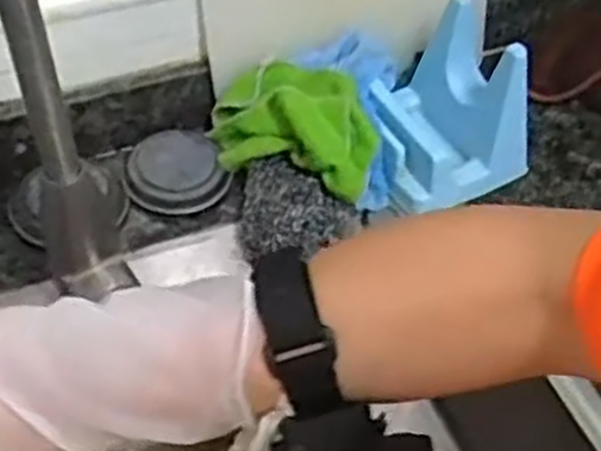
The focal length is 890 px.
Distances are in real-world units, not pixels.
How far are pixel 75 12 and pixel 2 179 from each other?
0.149m

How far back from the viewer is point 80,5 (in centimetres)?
64.8

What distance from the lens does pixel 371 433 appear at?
35.0cm

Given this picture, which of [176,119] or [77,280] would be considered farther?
[176,119]

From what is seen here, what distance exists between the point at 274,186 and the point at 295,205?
0.025 meters

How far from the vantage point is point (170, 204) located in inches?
27.33

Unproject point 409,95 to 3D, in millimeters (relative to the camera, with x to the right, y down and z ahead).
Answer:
(94, -112, 761)

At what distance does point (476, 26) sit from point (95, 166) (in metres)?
0.325

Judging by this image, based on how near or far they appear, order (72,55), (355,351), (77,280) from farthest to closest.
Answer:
(72,55) → (77,280) → (355,351)

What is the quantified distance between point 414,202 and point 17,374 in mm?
407

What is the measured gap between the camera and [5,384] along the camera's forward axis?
14.08 inches

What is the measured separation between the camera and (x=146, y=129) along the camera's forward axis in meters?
0.736

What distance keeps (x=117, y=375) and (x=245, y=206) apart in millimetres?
325

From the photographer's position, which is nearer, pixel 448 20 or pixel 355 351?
pixel 355 351

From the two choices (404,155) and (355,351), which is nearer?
(355,351)

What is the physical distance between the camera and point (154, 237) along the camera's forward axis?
68.8 centimetres

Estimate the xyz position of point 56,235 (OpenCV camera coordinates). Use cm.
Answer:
(-14.8, 0.6, 55.9)

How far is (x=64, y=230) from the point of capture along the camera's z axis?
555mm

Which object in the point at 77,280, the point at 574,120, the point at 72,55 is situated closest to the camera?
the point at 77,280

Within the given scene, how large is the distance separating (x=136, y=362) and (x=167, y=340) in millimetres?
15

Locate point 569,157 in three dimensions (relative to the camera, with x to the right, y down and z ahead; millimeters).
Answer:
(234, -59, 760)

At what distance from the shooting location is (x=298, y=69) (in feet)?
2.338

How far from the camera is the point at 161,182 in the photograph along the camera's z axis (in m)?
0.699
